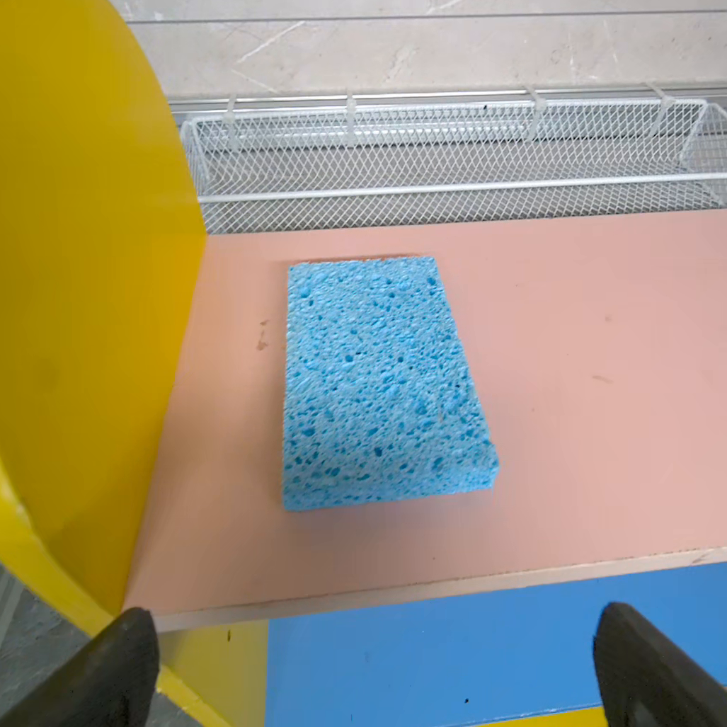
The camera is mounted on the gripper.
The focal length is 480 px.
Q: Which border of the image, right or left, is nearer to the pink board at (711, 420)?
1: left
2: right
A: 2: right
Q: Which half of the frame is the worse place to drop a tool that must not touch the part of the pink board at (711, 420), right or left?
1: right
2: left
A: 1: right
